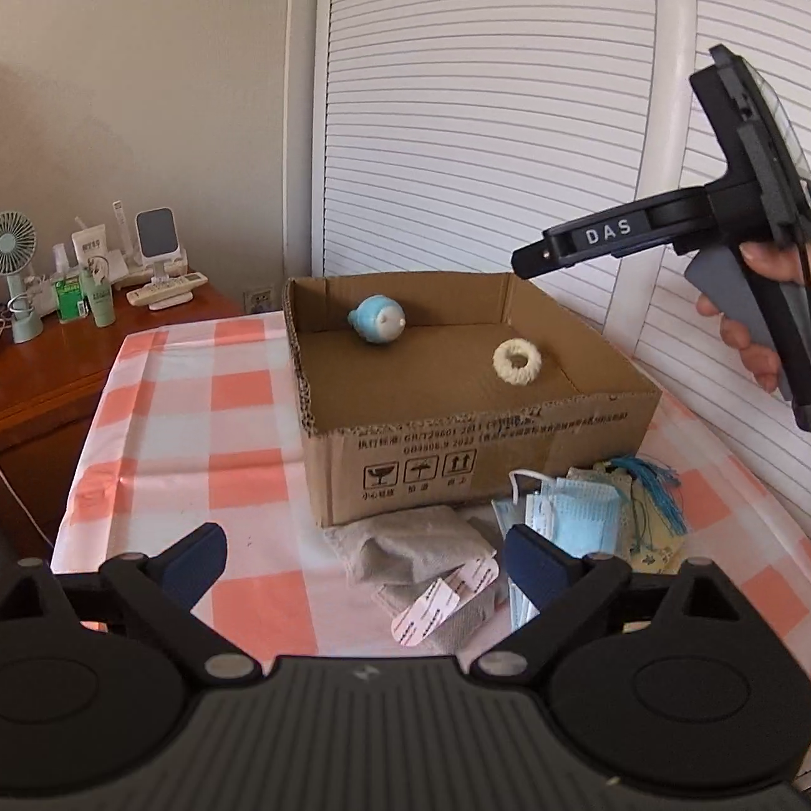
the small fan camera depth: 51.6 centimeters.
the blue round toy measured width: 4.6 centimeters.
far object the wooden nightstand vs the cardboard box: The wooden nightstand.
